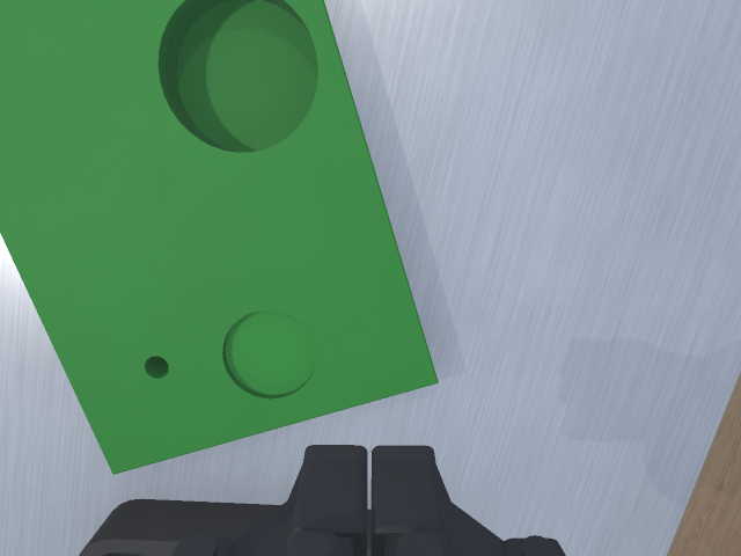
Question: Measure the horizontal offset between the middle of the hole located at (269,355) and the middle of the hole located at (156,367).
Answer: 0.038 metres

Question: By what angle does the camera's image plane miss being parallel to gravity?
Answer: 78 deg

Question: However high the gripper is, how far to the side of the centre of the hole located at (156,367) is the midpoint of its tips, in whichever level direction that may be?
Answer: 0.072 metres

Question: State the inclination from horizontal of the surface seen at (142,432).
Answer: 0 deg

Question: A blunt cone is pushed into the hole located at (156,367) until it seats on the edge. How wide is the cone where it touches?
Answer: 0.008 metres

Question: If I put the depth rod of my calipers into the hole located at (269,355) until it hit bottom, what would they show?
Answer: 0.003 metres

